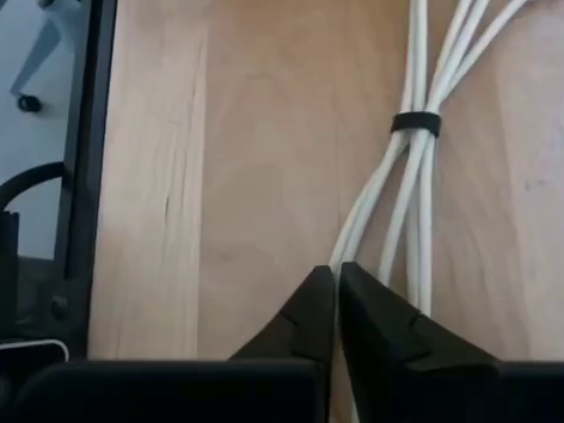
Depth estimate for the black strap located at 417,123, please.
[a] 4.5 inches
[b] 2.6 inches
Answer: [a] 4.5 inches
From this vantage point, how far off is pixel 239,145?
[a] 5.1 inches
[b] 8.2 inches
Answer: [a] 5.1 inches
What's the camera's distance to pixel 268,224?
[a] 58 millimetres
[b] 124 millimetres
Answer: [b] 124 millimetres
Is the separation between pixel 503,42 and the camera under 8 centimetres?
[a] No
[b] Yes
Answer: [a] No
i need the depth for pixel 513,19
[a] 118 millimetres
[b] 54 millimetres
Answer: [a] 118 millimetres
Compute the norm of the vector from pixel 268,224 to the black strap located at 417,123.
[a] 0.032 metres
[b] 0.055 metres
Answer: [b] 0.055 metres
